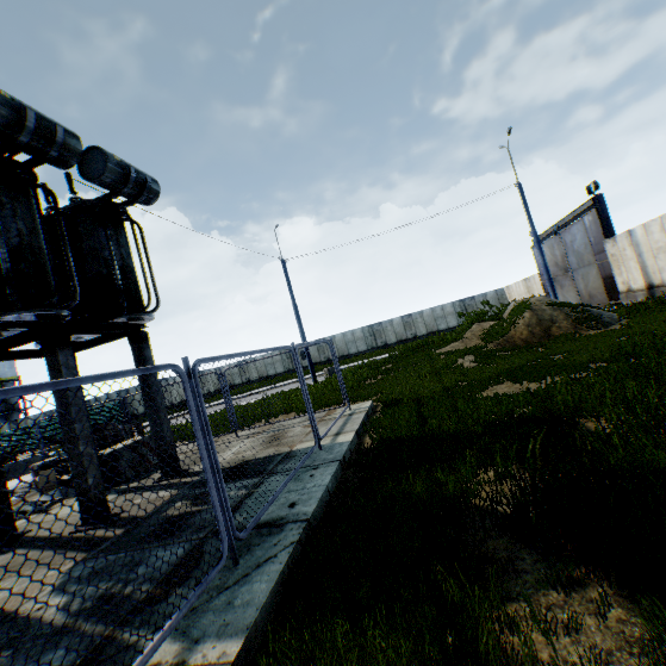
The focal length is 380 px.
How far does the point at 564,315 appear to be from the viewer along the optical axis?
15423 millimetres

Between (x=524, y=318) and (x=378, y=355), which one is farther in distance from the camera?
(x=378, y=355)

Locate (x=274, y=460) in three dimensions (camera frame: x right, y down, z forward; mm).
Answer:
(-1192, 2606, 7816)

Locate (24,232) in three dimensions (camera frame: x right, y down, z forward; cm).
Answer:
(-543, -176, 664)

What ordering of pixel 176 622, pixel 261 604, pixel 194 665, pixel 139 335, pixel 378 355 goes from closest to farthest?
pixel 194 665
pixel 176 622
pixel 261 604
pixel 139 335
pixel 378 355

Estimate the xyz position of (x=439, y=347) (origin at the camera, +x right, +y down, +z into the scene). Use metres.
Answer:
(4.55, 0.62, 16.41)

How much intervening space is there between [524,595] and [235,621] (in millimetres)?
2197

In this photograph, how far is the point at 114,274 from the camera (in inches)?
331

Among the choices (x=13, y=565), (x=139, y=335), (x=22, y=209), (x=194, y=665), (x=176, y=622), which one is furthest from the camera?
(x=139, y=335)

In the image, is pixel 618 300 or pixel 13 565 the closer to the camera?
pixel 13 565

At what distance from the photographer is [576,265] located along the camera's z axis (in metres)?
24.8

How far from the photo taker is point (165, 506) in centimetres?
667

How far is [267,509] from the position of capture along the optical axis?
4.88 metres

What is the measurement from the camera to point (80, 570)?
4932mm

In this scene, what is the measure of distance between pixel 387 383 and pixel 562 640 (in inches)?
434

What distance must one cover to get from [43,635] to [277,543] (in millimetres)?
2270

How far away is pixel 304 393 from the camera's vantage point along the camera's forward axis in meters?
7.57

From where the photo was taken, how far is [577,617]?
98.0 inches

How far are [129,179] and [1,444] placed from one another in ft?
127

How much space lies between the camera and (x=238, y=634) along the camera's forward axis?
9.57ft

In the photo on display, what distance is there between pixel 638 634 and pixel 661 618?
220 mm

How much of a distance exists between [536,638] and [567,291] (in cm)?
2947

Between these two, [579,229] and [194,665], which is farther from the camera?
[579,229]
